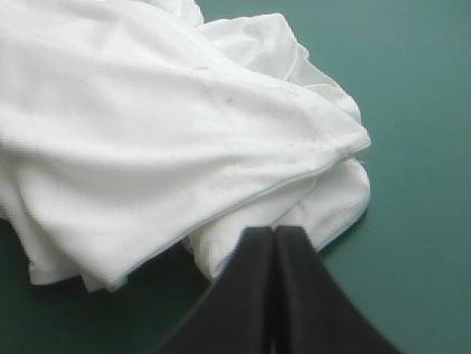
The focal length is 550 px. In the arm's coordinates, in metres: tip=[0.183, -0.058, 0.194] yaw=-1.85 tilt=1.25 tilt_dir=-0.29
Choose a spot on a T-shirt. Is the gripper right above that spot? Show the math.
T-shirt: at (132, 113)
Going straight down, the gripper lands: below the picture
Gap right in the picture ≈ -0.071 m
Gap up in the picture ≈ 0.157 m
Picture right, in the arm's axes = (cos(yaw), sin(yaw)) = (cos(-1.85), sin(-1.85)) = (-0.276, -0.961)
Picture up, in the arm's axes = (-sin(yaw), cos(yaw)) = (0.961, -0.276)
Move = gap right × picture right + gap up × picture up = -0.071 × (-0.276, -0.961) + 0.157 × (0.961, -0.276) = (0.170, 0.025) m
Goal = tip + move = (0.183, -0.058) + (0.170, 0.025) = (0.353, -0.033) m
Length of the move = √(0.170² + 0.025²) = 0.172 m
Lined up (within 0.02 m)? 0.172 ≥ 0.02, so no
